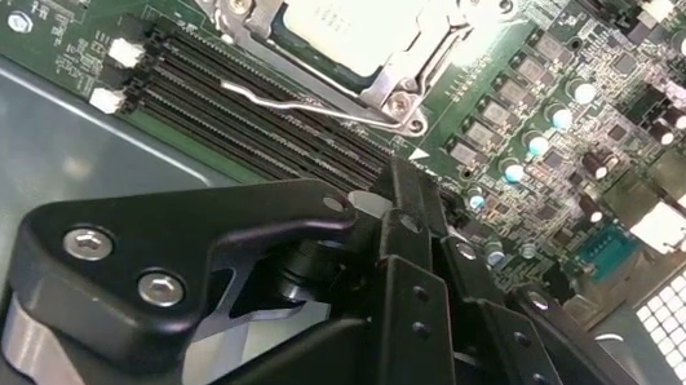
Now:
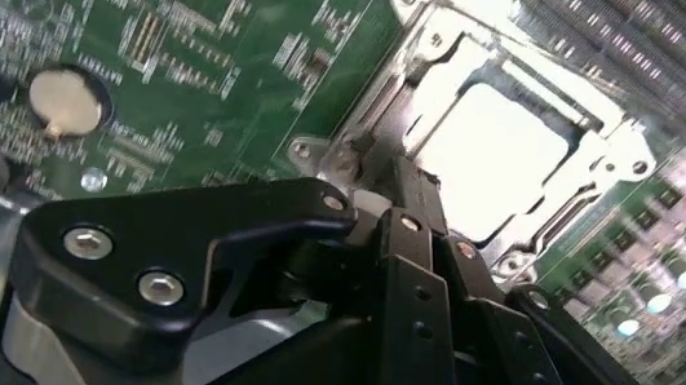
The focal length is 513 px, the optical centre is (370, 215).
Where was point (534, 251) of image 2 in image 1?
[419, 92]
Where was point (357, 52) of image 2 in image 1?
out of view
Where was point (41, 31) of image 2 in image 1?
out of view
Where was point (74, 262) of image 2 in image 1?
on the gripper
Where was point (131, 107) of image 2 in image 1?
out of view
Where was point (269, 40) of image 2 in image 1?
out of view
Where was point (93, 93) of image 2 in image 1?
out of view
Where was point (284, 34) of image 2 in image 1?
out of view
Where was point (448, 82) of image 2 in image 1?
out of view
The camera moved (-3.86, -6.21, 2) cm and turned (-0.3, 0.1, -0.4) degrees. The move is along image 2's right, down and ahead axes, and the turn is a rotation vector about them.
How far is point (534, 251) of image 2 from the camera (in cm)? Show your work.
In image 1: (419, 92)
Lens distortion: small
With the camera's turn undone = (419, 92) rotated by (0.3, -0.1, 0.4) degrees = (419, 90)
Shift in y = 90 - 251 = -161 px
Pixels from centre = 90 - 215 = -125 px
Depth = (focal length · move down - pixels from centre · move ahead) / shift = (513 · (-6.21) - (-125) · 2) / (-161) = (-3185.73 - (-250)) / (-161) = -2935.73 / (-161) = 18.2 cm
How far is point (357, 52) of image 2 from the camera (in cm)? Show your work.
In image 1: out of view, so can't triangulate
Estimated depth ≈ 14.8 cm
